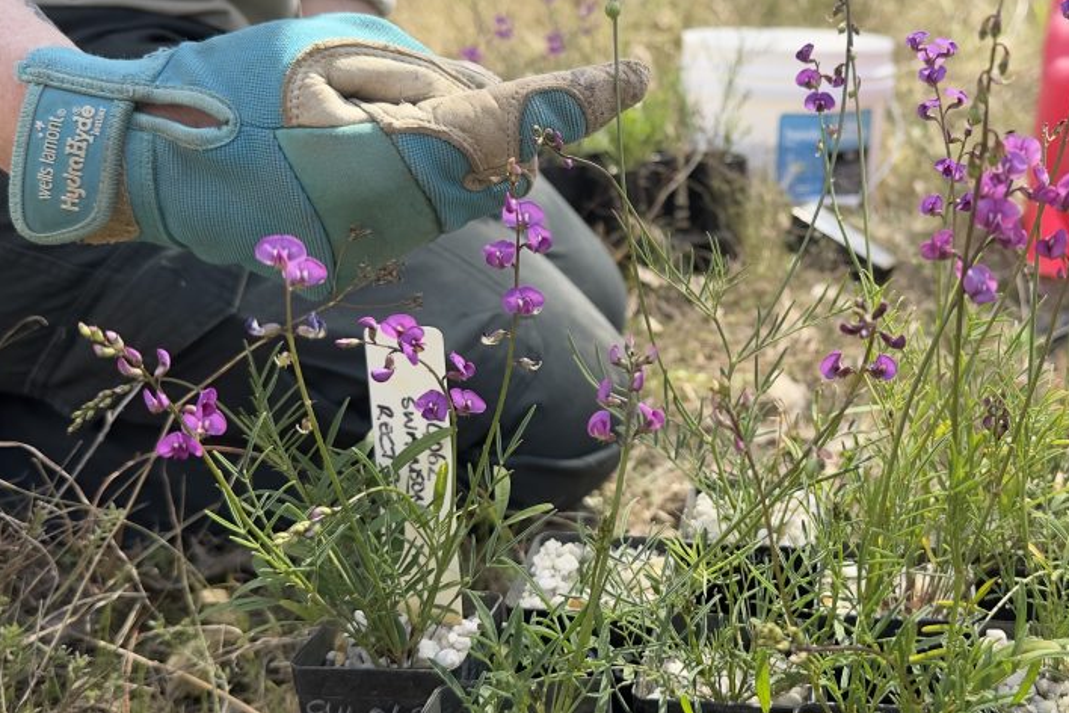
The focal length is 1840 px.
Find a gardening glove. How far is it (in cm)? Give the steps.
Position in the image: (284, 138)
Edge pixels: (12, 160), (643, 89)
Span in pixels = sqrt((643 - 12)**2 + (160 - 89)**2) = 635 px
Actual span ~ 21.9 cm
Distance = focal length * actual span / span in pixels = 1840 * 21.9 / 635 = 63.5 cm
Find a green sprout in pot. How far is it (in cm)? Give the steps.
Position in the image: (328, 488)
Edge pixels: (85, 325), (459, 663)
Span in pixels = sqrt((459 - 85)**2 + (663 - 325)**2) = 504 px
Actual span ~ 17.1 cm
Distance = focal length * actual span / span in pixels = 1840 * 17.1 / 504 = 62.4 cm
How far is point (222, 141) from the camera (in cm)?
62.9
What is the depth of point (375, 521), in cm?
62.4
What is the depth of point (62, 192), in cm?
62.5
